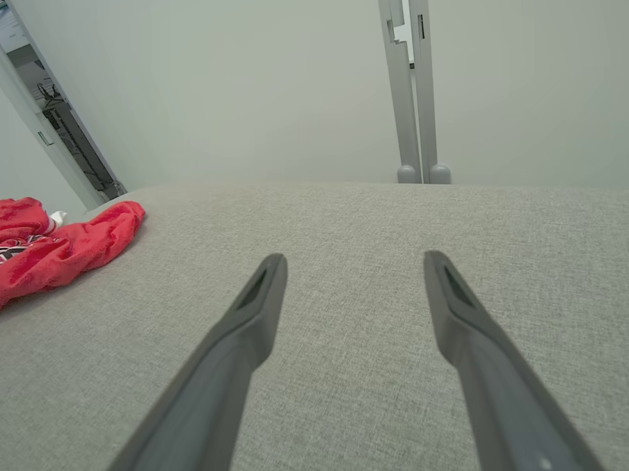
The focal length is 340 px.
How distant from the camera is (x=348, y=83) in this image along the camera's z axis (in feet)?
2.17

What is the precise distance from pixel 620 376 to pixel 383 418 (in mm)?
117

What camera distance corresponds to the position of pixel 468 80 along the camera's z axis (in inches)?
21.98

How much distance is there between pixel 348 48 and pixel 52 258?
1.827 ft

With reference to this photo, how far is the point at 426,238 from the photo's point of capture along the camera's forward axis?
0.28 m

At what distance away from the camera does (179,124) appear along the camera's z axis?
944 mm

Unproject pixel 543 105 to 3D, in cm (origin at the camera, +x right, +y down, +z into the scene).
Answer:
(37.2, -21.3, 52.4)

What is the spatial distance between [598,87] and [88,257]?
0.71 meters

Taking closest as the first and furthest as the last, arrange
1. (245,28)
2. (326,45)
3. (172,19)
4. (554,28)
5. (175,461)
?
1. (175,461)
2. (554,28)
3. (326,45)
4. (245,28)
5. (172,19)

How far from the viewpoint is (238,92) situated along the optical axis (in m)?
0.79

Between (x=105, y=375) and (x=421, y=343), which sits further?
(x=105, y=375)

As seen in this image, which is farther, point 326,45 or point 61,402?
point 326,45

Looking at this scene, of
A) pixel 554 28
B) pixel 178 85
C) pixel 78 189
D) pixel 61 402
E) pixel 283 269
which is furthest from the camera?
pixel 78 189

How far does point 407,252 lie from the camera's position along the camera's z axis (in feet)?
0.88

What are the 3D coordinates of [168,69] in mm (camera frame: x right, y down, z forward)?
(-347, -400, 846)

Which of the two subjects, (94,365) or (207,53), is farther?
(207,53)

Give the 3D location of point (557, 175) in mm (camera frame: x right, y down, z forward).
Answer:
(434, -107, 573)

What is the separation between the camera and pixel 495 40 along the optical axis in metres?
0.51

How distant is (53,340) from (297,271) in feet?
0.71

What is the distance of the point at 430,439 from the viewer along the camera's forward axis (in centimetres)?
15.4

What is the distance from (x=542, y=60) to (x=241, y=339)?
0.62m

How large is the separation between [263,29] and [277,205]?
0.46m

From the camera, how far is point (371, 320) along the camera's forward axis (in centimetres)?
22.0
